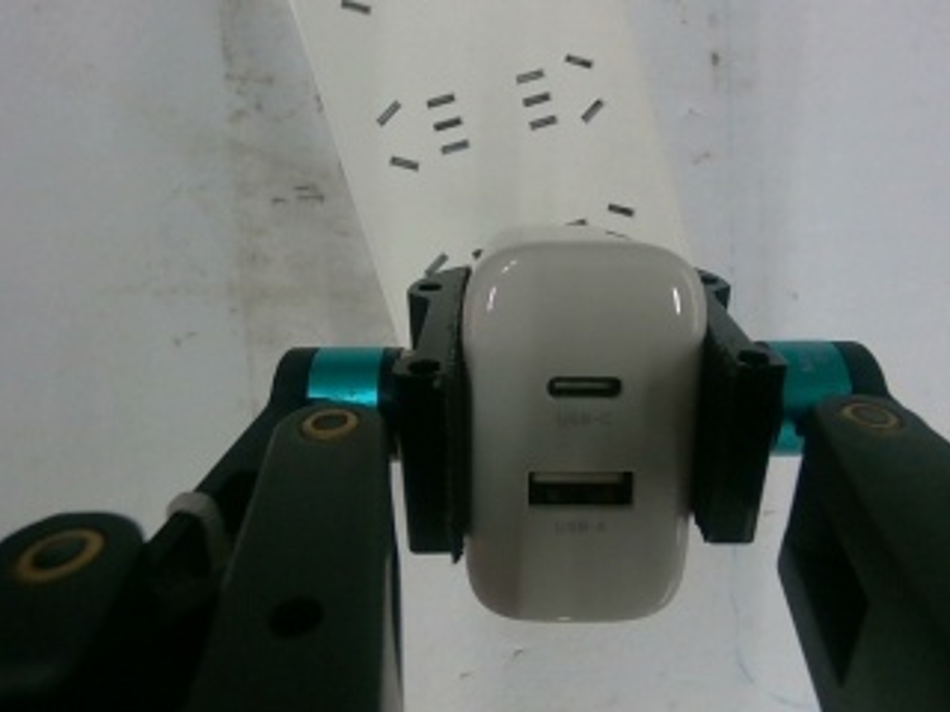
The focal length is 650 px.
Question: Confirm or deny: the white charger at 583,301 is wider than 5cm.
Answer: No

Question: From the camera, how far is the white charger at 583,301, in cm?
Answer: Looks like 9.1cm.

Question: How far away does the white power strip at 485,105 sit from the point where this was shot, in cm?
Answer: That's 17.4cm.

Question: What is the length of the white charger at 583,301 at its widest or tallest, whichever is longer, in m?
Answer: Probably 0.060m.

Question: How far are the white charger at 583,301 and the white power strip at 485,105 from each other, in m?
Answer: approx 0.104m

